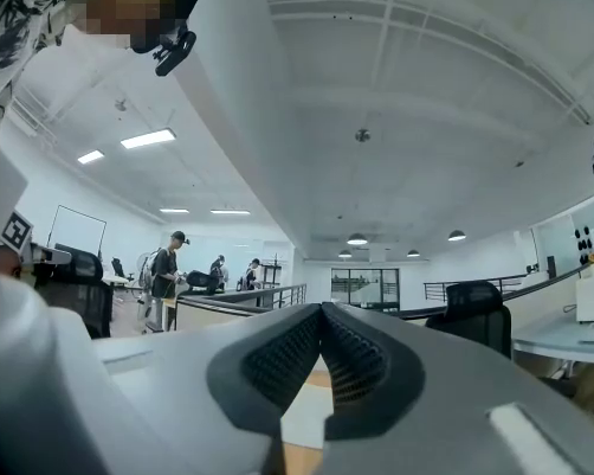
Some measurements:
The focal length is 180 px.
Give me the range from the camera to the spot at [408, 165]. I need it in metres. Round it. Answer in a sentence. Relative to the camera, the spot at [408, 165] sits at a depth of 3.06 m.
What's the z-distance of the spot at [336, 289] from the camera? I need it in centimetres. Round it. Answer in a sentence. The spot at [336, 289] has a depth from the camera of 652 cm.
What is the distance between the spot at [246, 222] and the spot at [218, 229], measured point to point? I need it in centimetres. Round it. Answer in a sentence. Between the spot at [246, 222] and the spot at [218, 229], the distance is 106 cm.
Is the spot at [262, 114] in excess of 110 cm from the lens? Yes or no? Yes.
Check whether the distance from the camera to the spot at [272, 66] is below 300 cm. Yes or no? Yes.
